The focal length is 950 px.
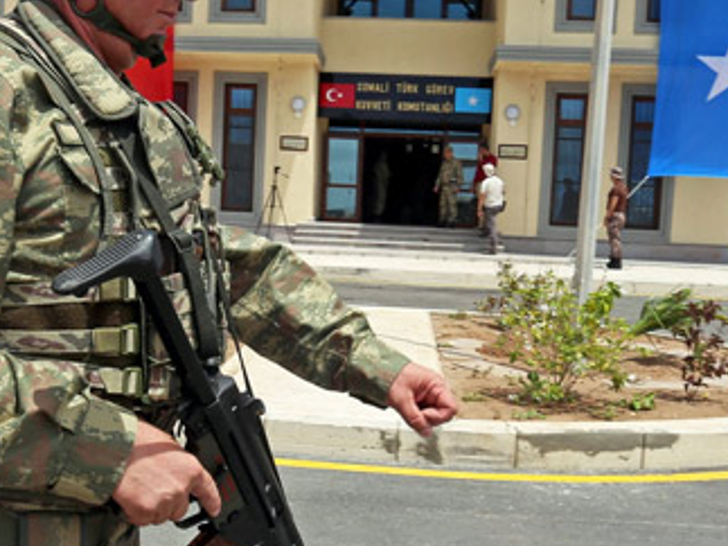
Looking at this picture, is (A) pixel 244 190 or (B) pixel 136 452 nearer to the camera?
(B) pixel 136 452

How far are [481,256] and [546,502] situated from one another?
14.1 metres

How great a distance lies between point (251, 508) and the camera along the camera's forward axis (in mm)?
1649

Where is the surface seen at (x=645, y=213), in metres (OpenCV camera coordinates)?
(5.65, -1.21, 19.27)

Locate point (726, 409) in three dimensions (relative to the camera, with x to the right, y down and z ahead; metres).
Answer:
(2.31, 0.87, 6.19)

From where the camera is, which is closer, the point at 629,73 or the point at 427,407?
the point at 427,407

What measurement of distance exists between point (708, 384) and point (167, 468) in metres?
6.38

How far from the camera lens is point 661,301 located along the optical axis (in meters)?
7.46

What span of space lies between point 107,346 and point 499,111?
18303 millimetres

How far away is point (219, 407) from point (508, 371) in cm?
588

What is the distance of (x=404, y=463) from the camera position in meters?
5.14

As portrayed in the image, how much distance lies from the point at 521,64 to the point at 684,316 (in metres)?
12.3

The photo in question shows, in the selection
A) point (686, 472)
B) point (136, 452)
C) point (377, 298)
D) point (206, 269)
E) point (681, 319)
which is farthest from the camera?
point (377, 298)

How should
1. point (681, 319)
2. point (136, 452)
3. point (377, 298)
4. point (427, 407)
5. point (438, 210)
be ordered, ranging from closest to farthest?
point (136, 452) < point (427, 407) < point (681, 319) < point (377, 298) < point (438, 210)

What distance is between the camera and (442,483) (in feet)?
15.8

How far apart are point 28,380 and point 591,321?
541 cm

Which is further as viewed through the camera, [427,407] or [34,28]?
[427,407]

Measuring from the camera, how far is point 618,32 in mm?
18551

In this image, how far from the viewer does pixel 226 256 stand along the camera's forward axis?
6.33 ft

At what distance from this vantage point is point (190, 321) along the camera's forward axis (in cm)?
154

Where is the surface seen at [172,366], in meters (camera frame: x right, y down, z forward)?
(-0.31, 0.15, 1.53)

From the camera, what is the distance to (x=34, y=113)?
1.39 meters

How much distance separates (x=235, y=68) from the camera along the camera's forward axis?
19432 mm
